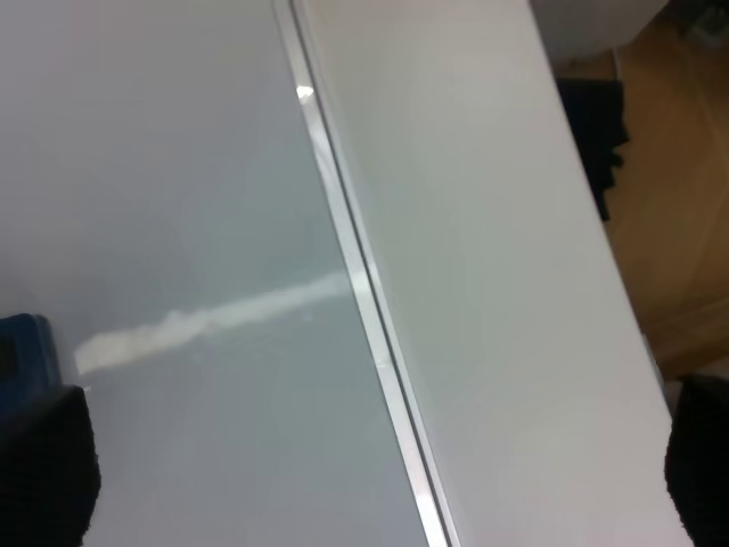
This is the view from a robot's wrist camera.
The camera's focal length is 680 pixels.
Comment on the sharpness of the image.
Somewhat soft and blurry
How far does the point at (704, 230) lie from the point of view of this shot (cm)?
122.7 centimeters.
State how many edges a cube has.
Twelve edges
Estimate depth: the point @ (23, 348). In cm, please.
34.1 centimeters.
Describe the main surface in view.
It is a smooth, glossy, pale grey-white surface with a shiny metallic strip running along it.
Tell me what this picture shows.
A glossy pale surface with a silvery strip and a whitish streak fills most of the view, with part of a blue object at the left edge, dark gripper fingers in the lower corners and a brown area at the upper right.
